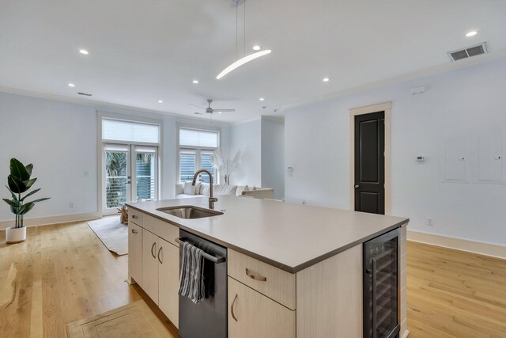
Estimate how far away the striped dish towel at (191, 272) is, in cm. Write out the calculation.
Endpoints: (193, 245), (191, 300)
Physical size ≈ 32.5 cm
Apparent size = sqrt((193 - 191)^2 + (300 - 245)^2) = 55 px
Focal length ≈ 230 px
Depth = focal length * physical size / apparent size = 230 * 32.5 / 55 = 135.9 cm
